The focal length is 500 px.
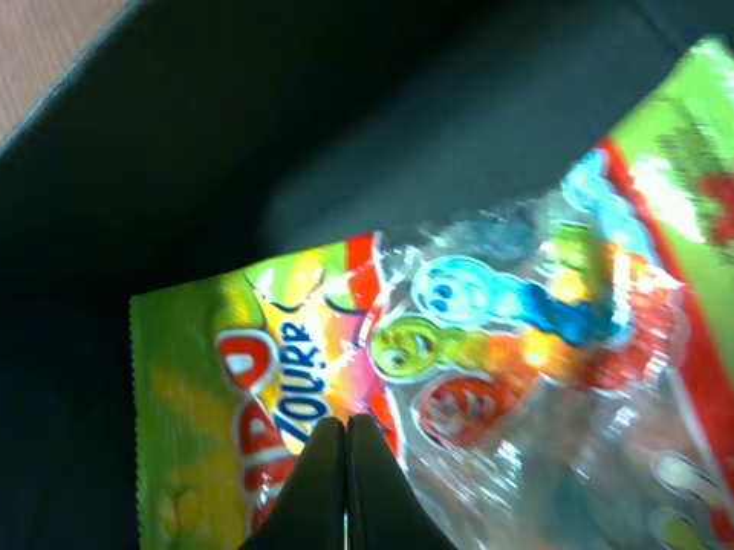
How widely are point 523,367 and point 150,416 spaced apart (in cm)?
10.7

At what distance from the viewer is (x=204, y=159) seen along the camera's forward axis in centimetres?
12.9

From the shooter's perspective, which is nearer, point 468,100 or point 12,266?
point 12,266

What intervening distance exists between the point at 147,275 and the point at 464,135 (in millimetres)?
111

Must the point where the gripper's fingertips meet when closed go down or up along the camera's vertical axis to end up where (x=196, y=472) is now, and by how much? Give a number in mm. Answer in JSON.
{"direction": "down", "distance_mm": 23}

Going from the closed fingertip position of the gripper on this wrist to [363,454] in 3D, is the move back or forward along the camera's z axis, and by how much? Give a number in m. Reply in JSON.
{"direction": "back", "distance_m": 0.018}

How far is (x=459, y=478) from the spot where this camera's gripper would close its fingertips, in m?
0.039

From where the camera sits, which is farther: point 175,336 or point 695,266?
point 175,336

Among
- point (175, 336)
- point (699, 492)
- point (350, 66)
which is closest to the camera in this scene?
point (699, 492)

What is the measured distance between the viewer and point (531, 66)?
0.135m

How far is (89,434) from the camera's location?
13.3 centimetres

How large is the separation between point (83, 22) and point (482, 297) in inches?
7.56

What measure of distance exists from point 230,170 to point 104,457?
88 millimetres

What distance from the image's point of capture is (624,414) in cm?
10.7

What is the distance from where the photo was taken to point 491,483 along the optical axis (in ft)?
0.382

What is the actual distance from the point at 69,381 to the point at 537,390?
4.91 inches

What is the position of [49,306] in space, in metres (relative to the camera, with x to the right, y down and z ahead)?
(-0.094, 0.009, 0.141)

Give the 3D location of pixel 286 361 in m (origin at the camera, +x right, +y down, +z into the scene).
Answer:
(-0.023, 0.025, 0.142)

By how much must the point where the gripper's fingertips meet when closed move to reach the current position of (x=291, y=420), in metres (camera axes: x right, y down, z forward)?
(-0.016, 0.007, 0.044)

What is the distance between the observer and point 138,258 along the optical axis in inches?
6.00

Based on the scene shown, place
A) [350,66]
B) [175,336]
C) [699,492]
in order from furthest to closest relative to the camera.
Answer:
[175,336] > [350,66] > [699,492]

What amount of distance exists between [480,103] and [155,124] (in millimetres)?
86

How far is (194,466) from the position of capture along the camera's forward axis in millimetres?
141

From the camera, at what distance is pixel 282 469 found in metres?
0.138

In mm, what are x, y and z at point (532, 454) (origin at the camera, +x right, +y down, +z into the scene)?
(37, 40, 114)

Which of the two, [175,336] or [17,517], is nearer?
[17,517]

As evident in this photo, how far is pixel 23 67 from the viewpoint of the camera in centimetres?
20.3
